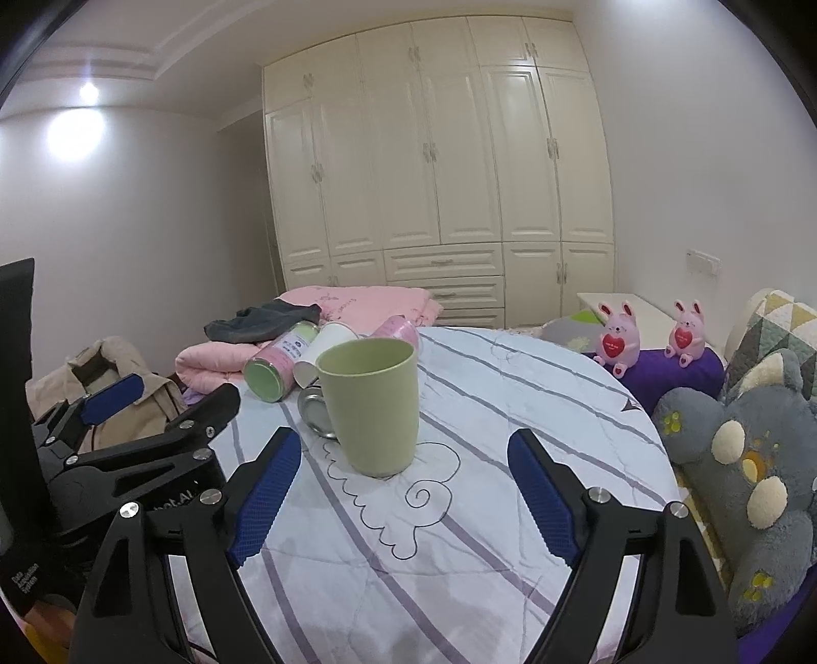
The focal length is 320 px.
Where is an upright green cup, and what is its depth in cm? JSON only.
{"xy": [369, 406], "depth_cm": 21.9}
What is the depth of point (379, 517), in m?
0.211
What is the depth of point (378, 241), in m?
2.044
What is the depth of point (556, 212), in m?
1.712
